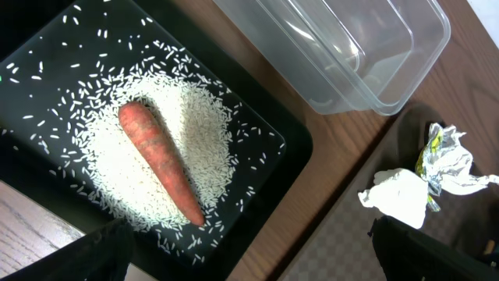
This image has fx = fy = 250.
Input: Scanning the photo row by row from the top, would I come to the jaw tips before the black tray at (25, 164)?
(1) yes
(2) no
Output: (2)
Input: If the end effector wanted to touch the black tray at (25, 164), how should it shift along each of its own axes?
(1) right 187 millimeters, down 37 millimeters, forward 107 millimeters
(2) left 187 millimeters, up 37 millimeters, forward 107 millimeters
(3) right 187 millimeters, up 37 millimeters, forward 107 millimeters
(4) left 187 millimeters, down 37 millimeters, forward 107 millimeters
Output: (4)
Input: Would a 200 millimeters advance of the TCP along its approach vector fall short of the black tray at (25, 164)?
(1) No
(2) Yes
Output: (1)
